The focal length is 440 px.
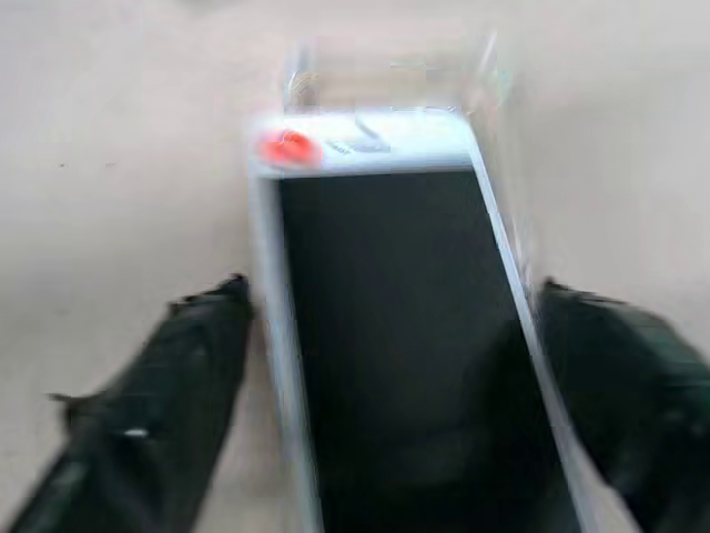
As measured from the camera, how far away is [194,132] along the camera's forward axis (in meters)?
0.110

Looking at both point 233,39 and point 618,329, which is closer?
point 618,329

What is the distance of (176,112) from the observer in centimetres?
11.0

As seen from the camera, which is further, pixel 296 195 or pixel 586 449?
pixel 296 195

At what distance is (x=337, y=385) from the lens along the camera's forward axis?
3.39 inches

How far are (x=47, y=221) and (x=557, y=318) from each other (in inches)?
4.62

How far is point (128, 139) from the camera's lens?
0.357 ft

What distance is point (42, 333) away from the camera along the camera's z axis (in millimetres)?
98

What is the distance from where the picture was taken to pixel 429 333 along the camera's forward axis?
0.303 feet

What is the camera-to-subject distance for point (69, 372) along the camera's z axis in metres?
0.096

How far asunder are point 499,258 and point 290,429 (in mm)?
60

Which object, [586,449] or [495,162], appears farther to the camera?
[495,162]

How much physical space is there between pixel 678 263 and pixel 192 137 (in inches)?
4.88

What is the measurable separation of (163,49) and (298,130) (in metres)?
0.045

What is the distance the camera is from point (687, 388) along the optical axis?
0.189 feet

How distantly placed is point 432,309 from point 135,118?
0.087 meters

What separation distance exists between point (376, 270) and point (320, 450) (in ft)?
0.124

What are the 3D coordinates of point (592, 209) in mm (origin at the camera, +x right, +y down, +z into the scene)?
(60, -14, 108)

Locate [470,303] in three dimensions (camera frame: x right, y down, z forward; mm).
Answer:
(26, 8, 95)

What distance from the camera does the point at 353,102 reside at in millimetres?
114

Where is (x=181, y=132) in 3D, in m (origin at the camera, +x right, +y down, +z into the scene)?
(-0.042, -0.034, 0.110)
